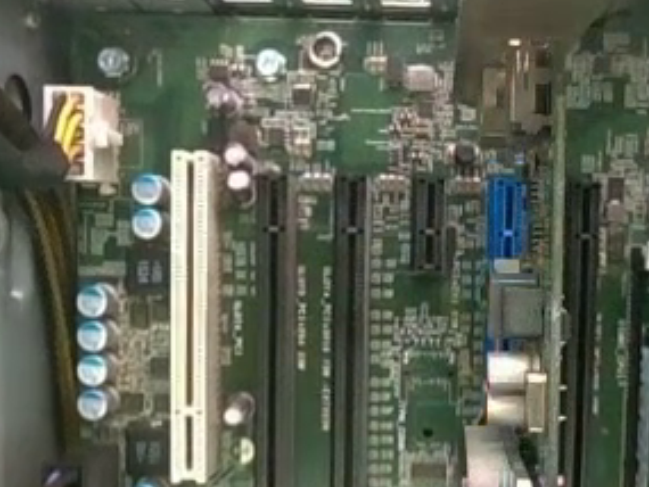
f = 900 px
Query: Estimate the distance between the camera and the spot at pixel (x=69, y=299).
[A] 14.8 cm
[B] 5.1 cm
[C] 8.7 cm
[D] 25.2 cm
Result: D
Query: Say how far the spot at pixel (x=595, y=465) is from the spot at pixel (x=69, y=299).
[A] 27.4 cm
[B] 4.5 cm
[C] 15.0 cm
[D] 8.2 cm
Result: C
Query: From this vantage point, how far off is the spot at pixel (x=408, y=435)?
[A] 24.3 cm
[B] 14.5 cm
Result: A
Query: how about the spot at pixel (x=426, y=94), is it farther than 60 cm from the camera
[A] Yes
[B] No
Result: B
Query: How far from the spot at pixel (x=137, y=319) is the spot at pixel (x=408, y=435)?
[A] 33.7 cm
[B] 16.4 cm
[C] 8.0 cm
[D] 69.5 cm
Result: C
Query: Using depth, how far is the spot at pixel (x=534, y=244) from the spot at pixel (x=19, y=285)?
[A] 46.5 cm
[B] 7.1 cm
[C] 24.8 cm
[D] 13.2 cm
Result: D
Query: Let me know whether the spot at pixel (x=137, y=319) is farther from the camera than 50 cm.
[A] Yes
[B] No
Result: B
